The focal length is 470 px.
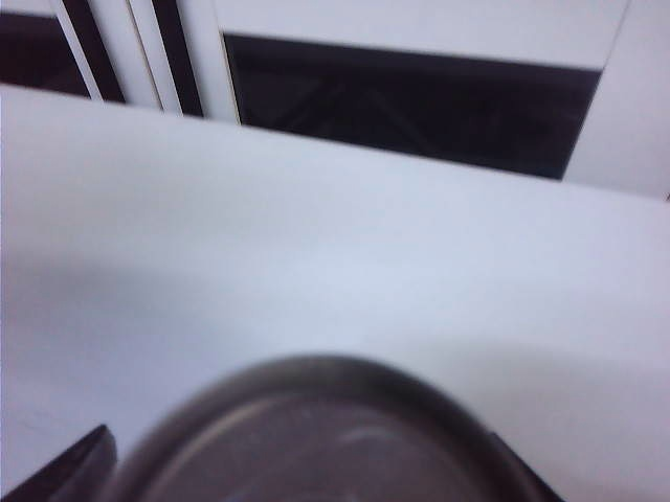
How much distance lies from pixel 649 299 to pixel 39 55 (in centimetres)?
47.9

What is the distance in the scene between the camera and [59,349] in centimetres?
20.7

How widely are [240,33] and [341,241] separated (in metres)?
0.189

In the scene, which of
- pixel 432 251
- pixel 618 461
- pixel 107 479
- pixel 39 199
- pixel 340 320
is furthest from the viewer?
pixel 39 199

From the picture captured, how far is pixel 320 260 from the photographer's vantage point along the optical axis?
9.55 inches

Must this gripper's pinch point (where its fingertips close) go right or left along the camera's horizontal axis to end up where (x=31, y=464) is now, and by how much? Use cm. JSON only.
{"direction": "left", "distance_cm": 10.3}

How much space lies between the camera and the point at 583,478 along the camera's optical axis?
6.56 inches

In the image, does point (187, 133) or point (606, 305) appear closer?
point (606, 305)

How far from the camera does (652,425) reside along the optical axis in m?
0.179

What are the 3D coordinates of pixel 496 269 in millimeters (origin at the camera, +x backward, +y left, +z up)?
(-237, -77, -10)

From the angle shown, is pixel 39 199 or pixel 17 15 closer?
pixel 39 199

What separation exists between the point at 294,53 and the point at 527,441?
0.286 meters

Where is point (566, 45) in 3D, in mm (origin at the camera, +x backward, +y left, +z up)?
(-285, -134, 121)

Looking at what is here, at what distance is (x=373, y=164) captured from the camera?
0.986 feet

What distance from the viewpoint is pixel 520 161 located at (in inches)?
13.71

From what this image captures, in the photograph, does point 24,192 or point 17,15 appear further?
point 17,15

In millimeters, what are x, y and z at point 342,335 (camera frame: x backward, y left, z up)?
(-211, -1, -38)

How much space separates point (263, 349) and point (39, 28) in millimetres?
355

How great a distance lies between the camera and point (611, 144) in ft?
1.037

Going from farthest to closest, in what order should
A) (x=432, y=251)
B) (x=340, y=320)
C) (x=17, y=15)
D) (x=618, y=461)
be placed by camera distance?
(x=17, y=15) > (x=432, y=251) > (x=340, y=320) > (x=618, y=461)

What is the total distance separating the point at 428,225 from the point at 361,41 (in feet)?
0.472

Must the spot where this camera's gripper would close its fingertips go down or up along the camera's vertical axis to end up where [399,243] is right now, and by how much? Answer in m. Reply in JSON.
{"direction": "up", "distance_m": 0.040}

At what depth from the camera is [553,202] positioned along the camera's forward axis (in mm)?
273

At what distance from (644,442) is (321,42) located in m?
0.291

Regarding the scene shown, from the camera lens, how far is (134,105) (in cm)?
41.2

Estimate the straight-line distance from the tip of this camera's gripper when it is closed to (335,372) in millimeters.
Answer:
103

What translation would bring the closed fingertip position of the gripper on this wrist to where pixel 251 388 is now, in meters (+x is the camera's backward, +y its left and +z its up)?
(-0.097, 0.027, -0.019)
